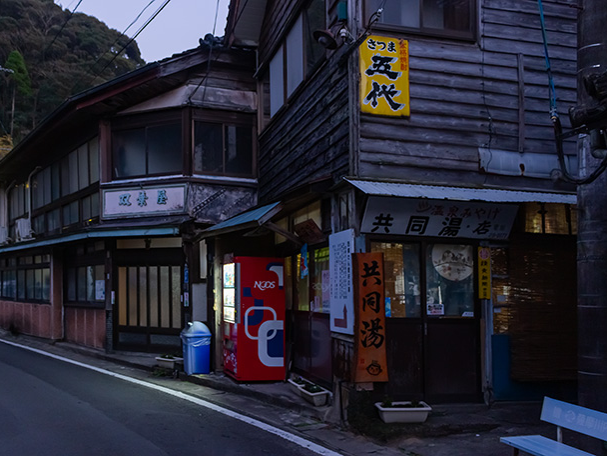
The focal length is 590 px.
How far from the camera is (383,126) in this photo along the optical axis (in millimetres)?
8740

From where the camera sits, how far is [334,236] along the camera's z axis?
29.0 ft

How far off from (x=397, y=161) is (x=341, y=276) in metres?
1.91

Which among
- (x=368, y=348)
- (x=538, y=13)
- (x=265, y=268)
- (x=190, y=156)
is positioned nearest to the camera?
(x=368, y=348)

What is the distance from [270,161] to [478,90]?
19.8ft

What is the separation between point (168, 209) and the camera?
1509cm

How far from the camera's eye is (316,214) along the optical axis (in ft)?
32.4

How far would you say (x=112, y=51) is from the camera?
2350 inches

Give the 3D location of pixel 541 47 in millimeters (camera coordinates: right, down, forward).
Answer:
(3837, -2906, 9541)

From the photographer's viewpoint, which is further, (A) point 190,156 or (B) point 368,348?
(A) point 190,156

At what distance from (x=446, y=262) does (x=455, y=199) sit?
145cm

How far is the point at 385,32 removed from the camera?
8.78 metres

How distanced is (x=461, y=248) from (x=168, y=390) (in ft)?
19.0

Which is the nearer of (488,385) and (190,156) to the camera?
(488,385)

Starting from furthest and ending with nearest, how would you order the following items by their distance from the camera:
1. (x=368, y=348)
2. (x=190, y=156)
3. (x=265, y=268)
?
(x=190, y=156) → (x=265, y=268) → (x=368, y=348)

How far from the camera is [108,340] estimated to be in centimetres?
1556

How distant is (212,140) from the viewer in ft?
50.7

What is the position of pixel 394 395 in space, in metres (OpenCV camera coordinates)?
(1.33, 2.44, 8.58)

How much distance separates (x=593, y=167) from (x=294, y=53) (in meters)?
7.56

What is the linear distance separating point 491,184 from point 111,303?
422 inches

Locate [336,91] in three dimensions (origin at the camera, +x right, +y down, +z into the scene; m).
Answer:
(0.53, -2.15, 9.25)

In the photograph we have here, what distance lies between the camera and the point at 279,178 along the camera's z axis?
42.9 ft

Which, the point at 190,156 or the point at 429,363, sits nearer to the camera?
the point at 429,363
